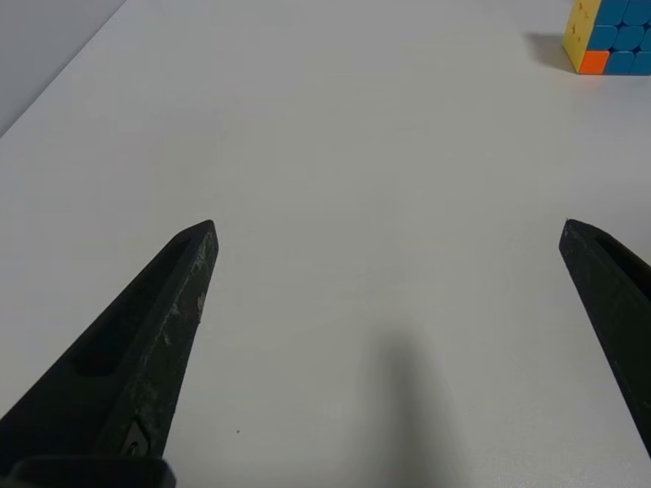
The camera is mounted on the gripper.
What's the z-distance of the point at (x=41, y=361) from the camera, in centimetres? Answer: 20.8 centimetres.
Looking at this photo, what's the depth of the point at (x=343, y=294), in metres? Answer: 0.220 metres.
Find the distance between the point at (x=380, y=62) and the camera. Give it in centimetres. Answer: 36.8 centimetres.
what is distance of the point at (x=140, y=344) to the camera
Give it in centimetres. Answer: 8.0 centimetres.
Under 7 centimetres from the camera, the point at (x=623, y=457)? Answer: No.
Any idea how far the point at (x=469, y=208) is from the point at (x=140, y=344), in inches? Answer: 8.1 inches.
